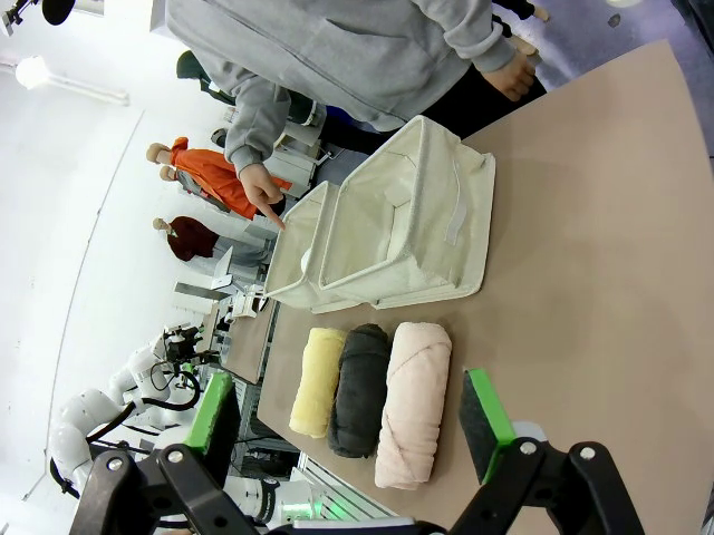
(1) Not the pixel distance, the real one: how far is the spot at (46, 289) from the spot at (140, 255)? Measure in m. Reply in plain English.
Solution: The spot at (46, 289) and the spot at (140, 255) sit about 1.23 meters from each other.
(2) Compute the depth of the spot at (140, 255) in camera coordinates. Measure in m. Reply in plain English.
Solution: The distance from the camera to the spot at (140, 255) is 4.33 meters.
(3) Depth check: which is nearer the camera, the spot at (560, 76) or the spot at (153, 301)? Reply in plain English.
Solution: Of the two, the spot at (560, 76) and the spot at (153, 301), the one nearest the camera is the spot at (560, 76).
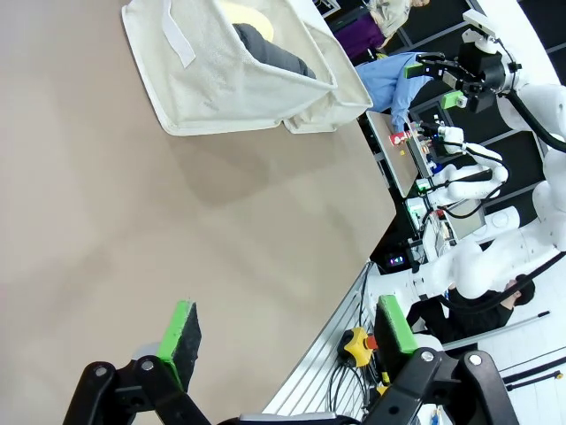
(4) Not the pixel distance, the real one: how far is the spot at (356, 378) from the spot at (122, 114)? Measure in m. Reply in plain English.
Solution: The spot at (356, 378) and the spot at (122, 114) sit about 0.81 meters from each other.
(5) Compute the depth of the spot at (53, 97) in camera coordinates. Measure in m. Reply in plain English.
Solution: The distance from the camera to the spot at (53, 97) is 0.23 meters.
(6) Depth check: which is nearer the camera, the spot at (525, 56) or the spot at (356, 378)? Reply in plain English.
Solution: Of the two, the spot at (525, 56) and the spot at (356, 378), the one nearest the camera is the spot at (356, 378).
